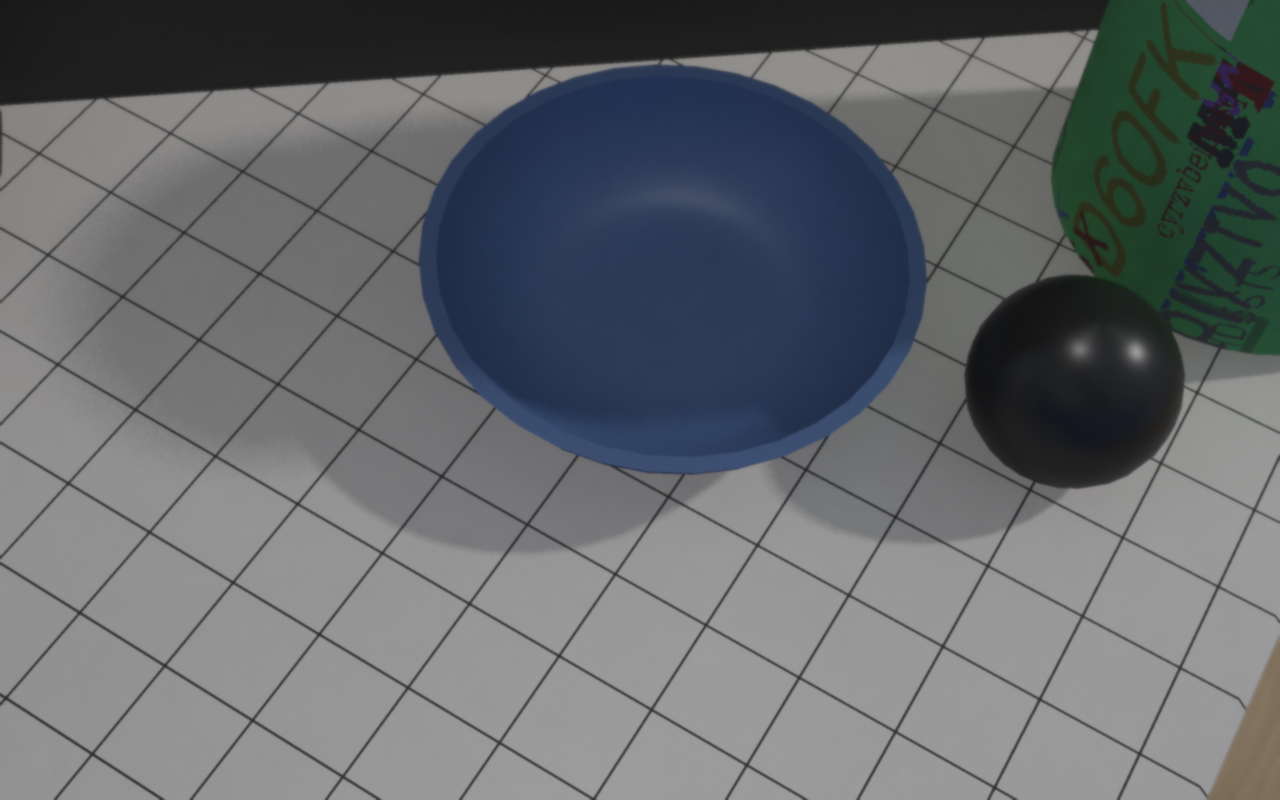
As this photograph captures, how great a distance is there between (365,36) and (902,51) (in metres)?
0.11

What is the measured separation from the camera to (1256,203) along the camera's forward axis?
0.942 ft

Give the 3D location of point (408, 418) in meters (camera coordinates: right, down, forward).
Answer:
(-0.041, 0.003, 0.310)

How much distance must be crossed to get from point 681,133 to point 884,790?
12.8 cm

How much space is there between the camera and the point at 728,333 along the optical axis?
0.32m

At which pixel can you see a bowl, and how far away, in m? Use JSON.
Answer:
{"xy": [672, 269], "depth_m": 0.325}

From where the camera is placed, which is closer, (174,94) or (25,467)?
(25,467)

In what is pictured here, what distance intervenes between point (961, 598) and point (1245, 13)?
10.4cm

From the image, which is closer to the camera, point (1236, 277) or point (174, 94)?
point (1236, 277)

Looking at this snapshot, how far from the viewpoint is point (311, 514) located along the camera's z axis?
0.982 feet

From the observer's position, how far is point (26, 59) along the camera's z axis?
33.5 centimetres

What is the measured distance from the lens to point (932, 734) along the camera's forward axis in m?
0.28

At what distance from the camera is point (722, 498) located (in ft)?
1.00

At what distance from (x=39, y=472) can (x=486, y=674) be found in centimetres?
8.6

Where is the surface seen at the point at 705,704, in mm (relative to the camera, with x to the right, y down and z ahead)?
(11, 49, 284)

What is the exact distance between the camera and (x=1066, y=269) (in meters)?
0.33

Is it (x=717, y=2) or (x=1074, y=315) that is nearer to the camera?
(x=1074, y=315)

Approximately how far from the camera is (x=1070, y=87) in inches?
14.15
